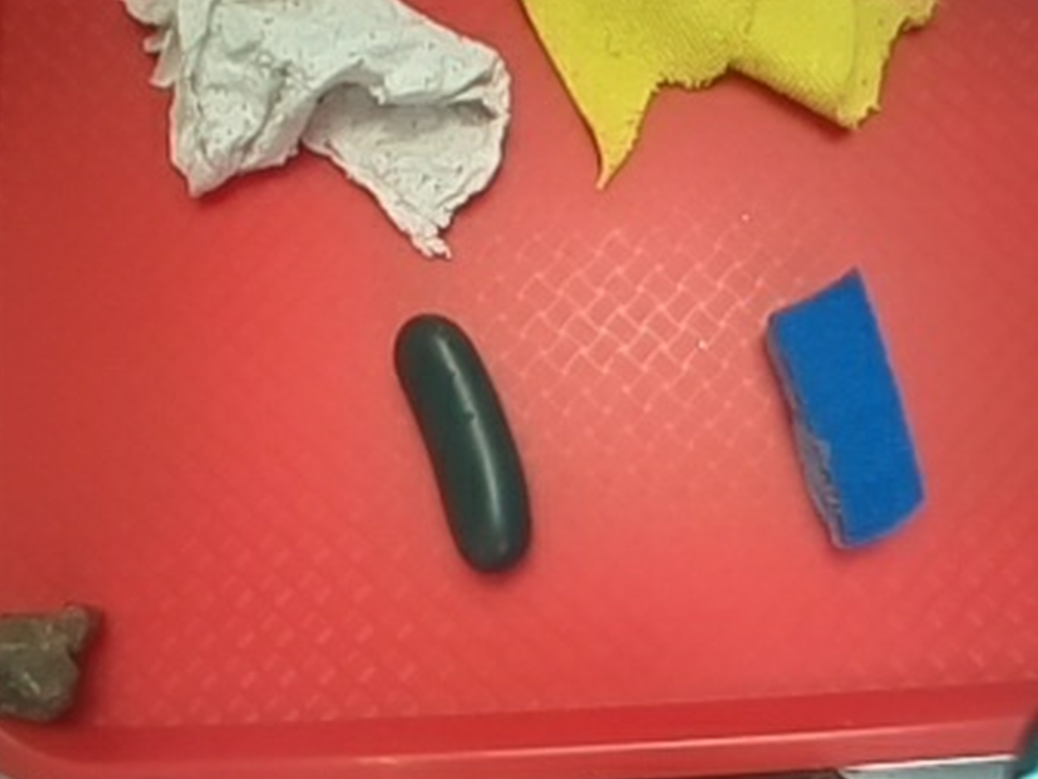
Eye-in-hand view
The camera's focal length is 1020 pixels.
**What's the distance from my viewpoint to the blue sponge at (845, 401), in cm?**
28.3

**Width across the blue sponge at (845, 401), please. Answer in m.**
0.032

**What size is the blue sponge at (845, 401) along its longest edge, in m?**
0.070

